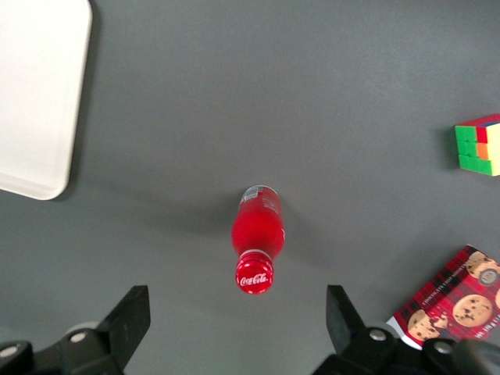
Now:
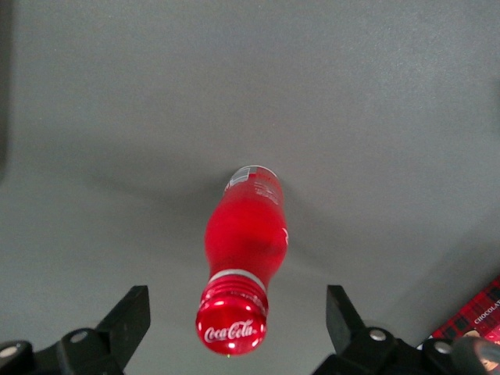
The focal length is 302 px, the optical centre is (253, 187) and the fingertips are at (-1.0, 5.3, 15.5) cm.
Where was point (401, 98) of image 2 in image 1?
[367, 139]
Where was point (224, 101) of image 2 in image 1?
[240, 140]
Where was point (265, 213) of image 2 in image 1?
[270, 219]
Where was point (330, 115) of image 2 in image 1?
[315, 150]
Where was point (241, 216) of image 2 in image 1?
[256, 221]
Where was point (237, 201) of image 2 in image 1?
[252, 212]
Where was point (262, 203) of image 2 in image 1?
[268, 213]
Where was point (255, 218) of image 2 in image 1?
[264, 222]
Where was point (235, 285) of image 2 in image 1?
[256, 256]
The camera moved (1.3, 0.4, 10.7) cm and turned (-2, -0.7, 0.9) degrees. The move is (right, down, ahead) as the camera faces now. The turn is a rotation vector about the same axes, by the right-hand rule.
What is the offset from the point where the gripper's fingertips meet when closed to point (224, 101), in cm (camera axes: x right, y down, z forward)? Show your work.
Same point in image 1: (240, 140)
Lens distortion: small
Corrected for the turn = (240, 140) rotated by (2, 0.7, -0.9) degrees = (243, 129)
Shift in y = 129 − 101 = 28 px
Pixels from centre = 129 − 187 = -58 px
Depth = (focal length × move down − pixels from centre × move ahead) / shift = (302 × 0.4 − (-58) × 10.7) / 28 = (120.8 − (-620.6)) / 28 = 741.4 / 28 = 26.5 cm
Right of the camera = (x − centre x) × depth / focal length = (224 − 253) × 26.5 / 302 = -2.5 cm
Down from the camera = (y − centre y) × depth / focal length = (101 − 187) × 26.5 / 302 = -7.5 cm
Offset = (right, down, depth) − fingertips = (-2.5, -7.5, 26.5) − (-1.0, 5.3, 15.5) = (-1.5, -12.8, 11.0) cm
Between the fingers? no
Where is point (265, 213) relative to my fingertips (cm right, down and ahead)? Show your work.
Same point in image 1: (270, 219)
Lens distortion: small
Corrected for the turn = (270, 219) rotated by (2, 0.7, -0.9) degrees = (274, 208)
Shift in x = 274 − 265 = 9 px, too small to triangulate
Estimated depth ≈ 18.4 cm
Right of the camera = (x − centre x) × depth / focal length = (265 − 253) × 18.4 / 302 = 0.7 cm
Down from the camera = (y − centre y) × depth / focal length = (213 − 187) × 18.4 / 302 = 1.6 cm
Offset = (right, down, depth) − fingertips = (0.7, 1.6, 18.4) − (-1.0, 5.3, 15.5) = (1.7, -3.7, 2.9) cm
Between the fingers? no
